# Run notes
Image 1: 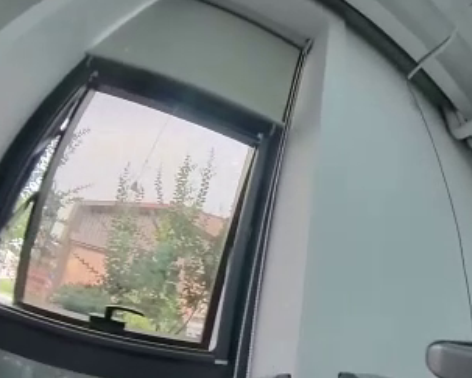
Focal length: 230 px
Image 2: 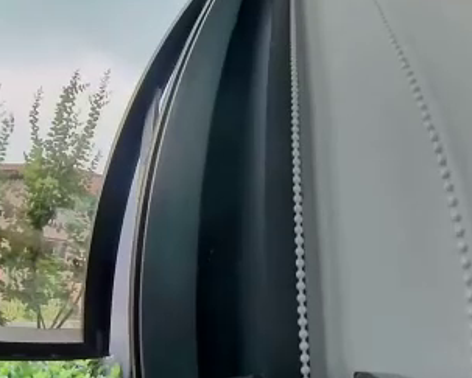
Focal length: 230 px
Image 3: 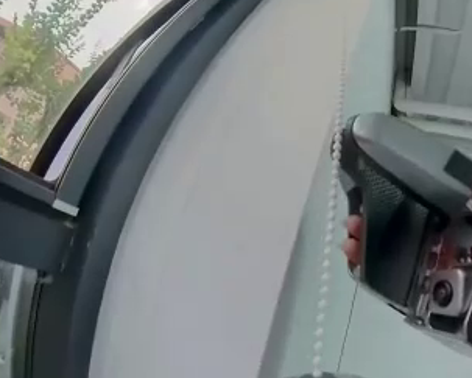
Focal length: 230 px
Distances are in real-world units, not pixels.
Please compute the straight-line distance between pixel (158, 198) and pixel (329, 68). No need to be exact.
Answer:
~0.24 m
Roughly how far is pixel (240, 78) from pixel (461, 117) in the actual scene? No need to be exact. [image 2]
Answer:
It's about 0.13 m.
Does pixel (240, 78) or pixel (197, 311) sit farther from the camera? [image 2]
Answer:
Pixel (240, 78), I'd say.
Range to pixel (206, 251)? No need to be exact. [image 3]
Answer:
About 0.22 m from the camera.
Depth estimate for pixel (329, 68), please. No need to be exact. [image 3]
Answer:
Approximately 0.26 m.
